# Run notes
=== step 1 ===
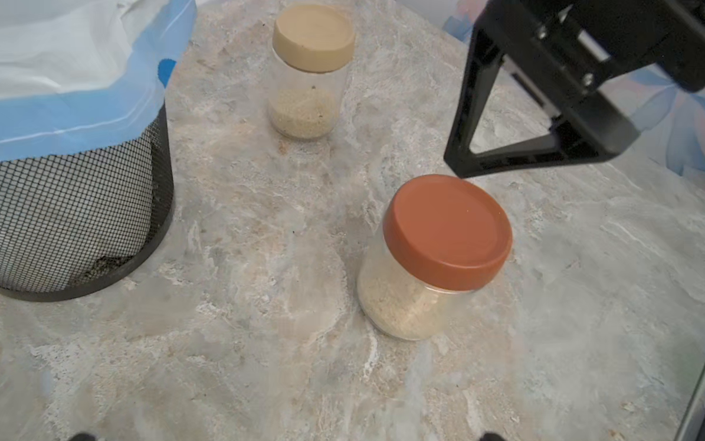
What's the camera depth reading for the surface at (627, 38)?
0.146 m

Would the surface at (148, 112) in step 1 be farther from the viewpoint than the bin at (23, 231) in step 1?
nope

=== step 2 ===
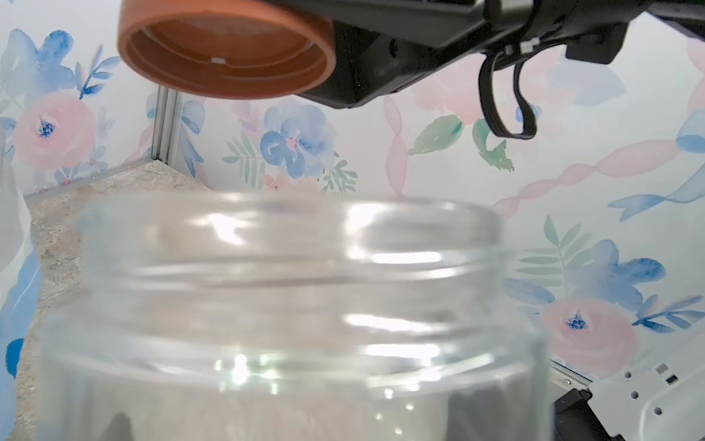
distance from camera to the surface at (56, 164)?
0.575 m

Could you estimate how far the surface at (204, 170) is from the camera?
0.804 m

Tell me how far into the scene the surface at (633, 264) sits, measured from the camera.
0.652 m

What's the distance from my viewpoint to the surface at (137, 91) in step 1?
0.160 m

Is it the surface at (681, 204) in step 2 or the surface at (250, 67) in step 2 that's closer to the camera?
the surface at (250, 67) in step 2

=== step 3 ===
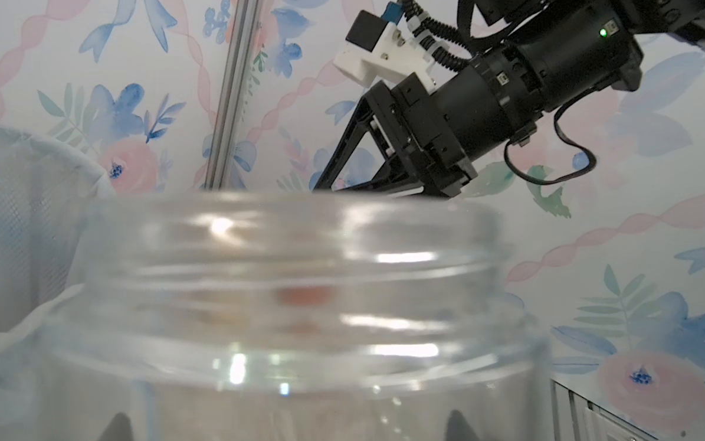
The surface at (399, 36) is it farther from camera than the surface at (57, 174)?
yep

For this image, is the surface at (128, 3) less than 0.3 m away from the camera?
nope

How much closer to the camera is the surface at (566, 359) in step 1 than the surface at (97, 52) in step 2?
0.200 m

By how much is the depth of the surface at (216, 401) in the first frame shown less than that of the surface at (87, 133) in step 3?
0.243 m

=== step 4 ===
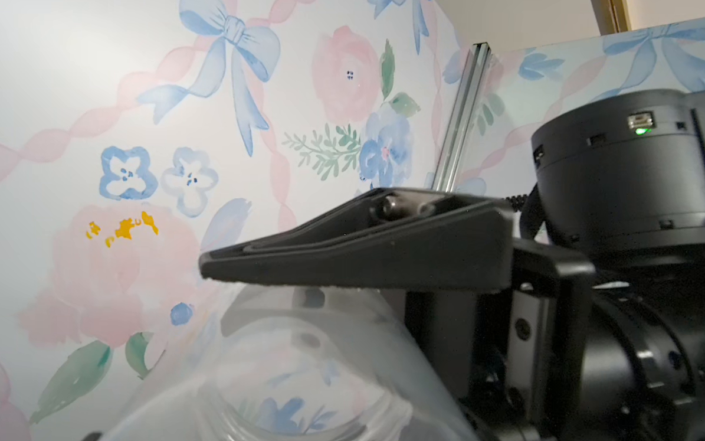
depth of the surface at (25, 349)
0.324 m

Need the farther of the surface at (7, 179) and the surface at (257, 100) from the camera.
the surface at (257, 100)

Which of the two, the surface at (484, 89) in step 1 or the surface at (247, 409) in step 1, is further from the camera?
the surface at (247, 409) in step 1

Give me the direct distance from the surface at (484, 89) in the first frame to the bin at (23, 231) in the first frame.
0.282 m

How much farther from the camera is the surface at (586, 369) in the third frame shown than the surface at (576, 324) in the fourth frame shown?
0.602 m

